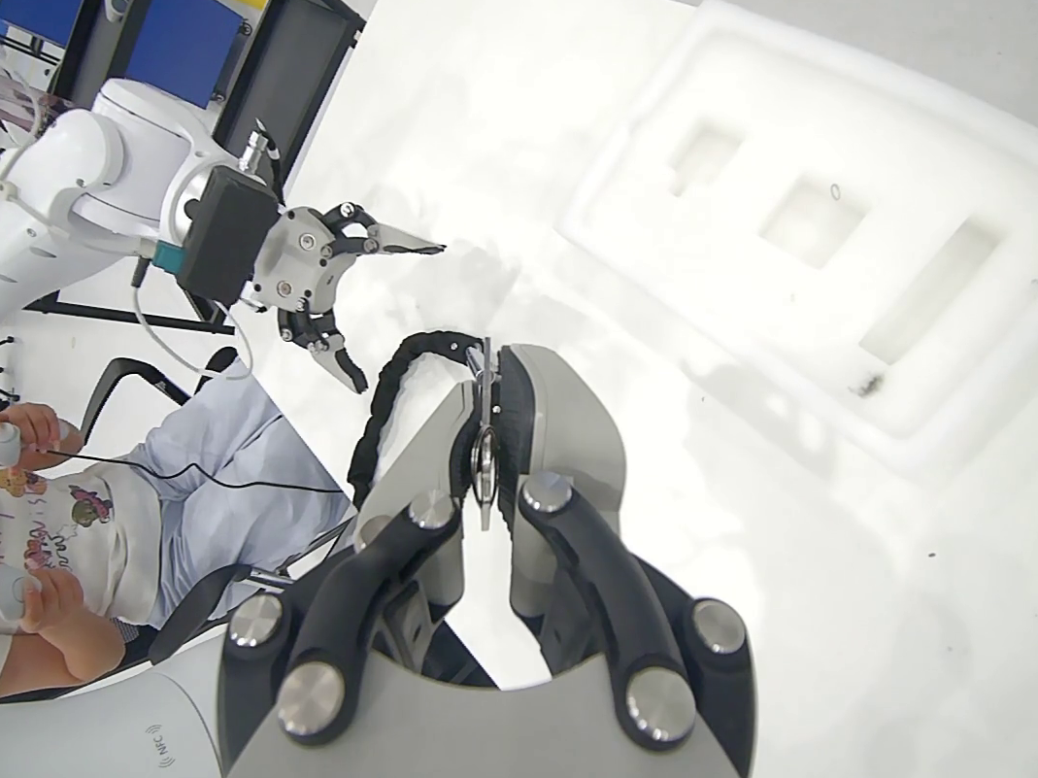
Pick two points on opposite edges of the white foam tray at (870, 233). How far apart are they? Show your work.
True size ≈ 21.0 cm
Opposite edges: (750, 364), (942, 85)
Apparent size = √((942 − 750)² + (364 − 85)²) = 339 px
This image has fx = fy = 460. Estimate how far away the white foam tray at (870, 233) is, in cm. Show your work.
Distance from the camera = focal length × true size ÷ apparent size = 460 × 21.0 ÷ 339 = 28.5 cm
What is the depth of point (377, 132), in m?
0.565
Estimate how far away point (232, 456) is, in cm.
84.7
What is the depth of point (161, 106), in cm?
32.7
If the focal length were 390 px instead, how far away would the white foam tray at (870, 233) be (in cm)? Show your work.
Distance from the camera = focal length × true size ÷ apparent size = 390 × 21.0 ÷ 339 = 24.2 cm
